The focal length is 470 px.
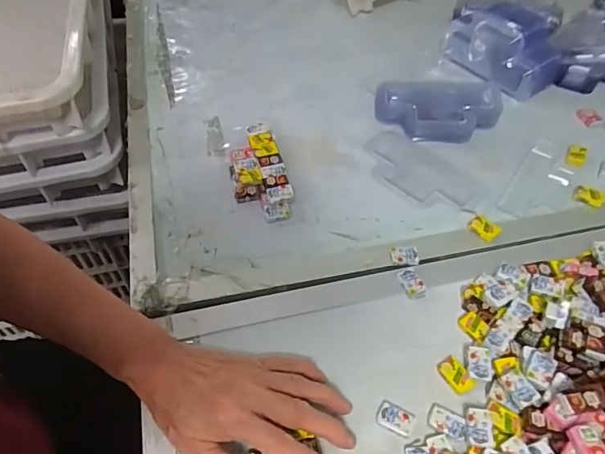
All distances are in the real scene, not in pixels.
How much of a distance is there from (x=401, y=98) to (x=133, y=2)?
0.48 meters

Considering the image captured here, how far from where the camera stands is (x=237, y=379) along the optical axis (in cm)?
33.9

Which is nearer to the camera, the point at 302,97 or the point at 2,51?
the point at 302,97

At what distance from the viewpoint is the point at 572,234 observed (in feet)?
1.58

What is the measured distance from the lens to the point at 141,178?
0.52 meters

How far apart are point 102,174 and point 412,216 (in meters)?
0.42

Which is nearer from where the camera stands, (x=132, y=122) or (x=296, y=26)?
(x=132, y=122)

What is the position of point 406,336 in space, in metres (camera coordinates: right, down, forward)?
(0.088, 0.094, 0.408)

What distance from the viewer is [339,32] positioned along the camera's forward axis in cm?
70.8

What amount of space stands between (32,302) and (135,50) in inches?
18.19

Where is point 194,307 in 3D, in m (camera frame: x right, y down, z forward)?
(-0.098, 0.073, 0.419)

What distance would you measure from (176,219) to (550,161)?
0.41 metres

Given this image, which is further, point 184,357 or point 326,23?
point 326,23

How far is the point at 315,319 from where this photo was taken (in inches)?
16.37

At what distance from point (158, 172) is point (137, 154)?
0.04m

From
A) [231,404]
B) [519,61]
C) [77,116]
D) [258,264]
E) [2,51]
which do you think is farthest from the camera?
[2,51]

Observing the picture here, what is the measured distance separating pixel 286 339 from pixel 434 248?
0.568 ft

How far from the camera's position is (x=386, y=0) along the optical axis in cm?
75.4

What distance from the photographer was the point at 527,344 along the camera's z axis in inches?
15.49

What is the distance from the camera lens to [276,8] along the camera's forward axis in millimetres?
755

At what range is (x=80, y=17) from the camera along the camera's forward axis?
63.1 cm

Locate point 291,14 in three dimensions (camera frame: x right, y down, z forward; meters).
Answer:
(-0.019, -0.335, 0.750)

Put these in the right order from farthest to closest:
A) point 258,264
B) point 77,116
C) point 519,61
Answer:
point 519,61 > point 77,116 > point 258,264
